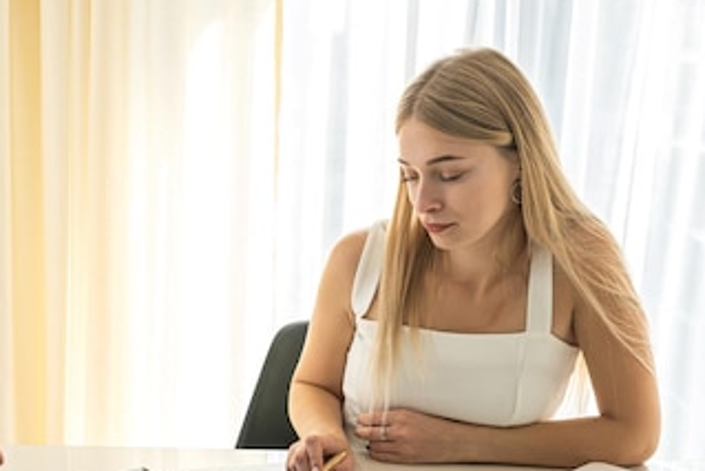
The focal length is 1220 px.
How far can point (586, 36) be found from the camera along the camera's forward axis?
9.11 feet

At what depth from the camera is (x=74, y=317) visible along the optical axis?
2.88 meters

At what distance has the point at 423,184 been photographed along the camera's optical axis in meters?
2.00

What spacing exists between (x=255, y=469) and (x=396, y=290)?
457mm

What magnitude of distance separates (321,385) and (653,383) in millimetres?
554

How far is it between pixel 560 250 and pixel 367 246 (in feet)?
1.10

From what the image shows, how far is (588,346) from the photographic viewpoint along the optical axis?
2023 mm

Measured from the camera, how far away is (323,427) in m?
1.88

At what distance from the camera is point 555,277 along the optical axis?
2053mm

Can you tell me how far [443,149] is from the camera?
78.5 inches

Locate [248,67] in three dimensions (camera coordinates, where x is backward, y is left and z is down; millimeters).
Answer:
(-2779, 236, -379)

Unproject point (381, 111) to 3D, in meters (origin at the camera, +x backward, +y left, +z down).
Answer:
(-2.82, -0.06, -0.28)

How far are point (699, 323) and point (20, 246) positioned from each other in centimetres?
161

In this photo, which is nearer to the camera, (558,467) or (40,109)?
(558,467)

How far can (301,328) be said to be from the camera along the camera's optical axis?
7.33 feet

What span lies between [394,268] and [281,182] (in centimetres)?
81

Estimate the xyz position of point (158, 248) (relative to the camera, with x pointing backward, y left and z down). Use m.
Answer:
(-2.84, 0.46, 0.03)

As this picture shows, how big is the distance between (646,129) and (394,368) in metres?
1.09

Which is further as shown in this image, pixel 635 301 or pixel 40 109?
pixel 40 109

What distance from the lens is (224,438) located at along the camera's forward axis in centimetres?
293

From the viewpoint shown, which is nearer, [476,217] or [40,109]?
[476,217]
